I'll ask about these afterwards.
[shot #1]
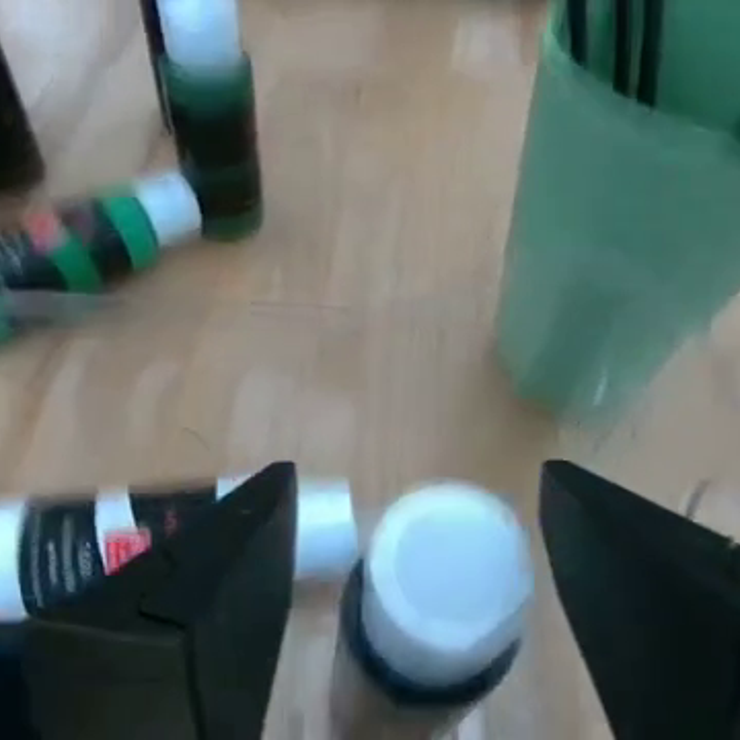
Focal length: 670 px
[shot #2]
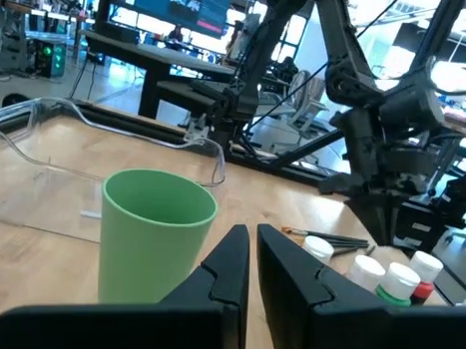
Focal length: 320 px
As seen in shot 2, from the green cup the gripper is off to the right.
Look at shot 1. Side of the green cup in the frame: right.
